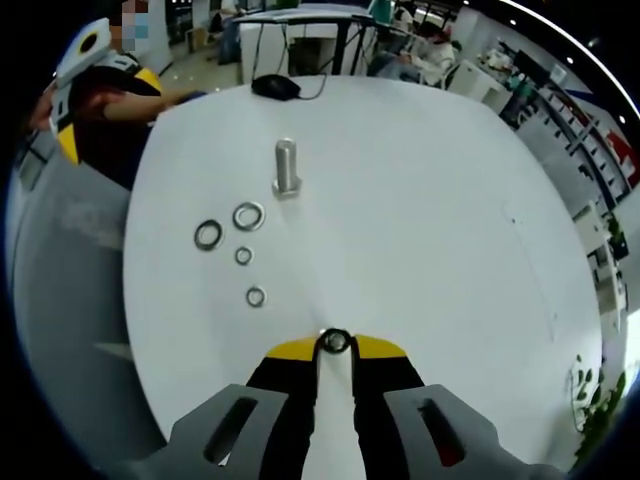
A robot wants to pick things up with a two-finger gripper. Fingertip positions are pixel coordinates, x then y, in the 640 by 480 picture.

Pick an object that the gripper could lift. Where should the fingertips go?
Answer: [[257, 163], [317, 171]]

